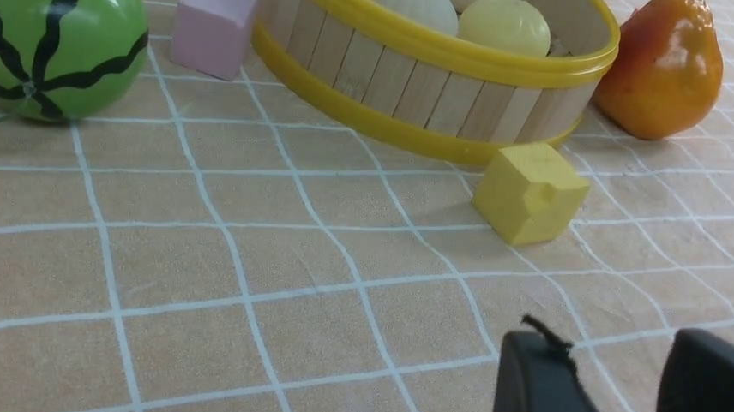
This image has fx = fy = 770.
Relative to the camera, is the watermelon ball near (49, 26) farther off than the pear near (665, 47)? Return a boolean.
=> false
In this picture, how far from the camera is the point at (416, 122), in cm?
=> 40.1 cm
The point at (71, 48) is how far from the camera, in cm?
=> 28.3 cm
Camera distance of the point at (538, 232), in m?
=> 0.378 m
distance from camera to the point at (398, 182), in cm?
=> 38.4 cm
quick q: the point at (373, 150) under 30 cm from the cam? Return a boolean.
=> false
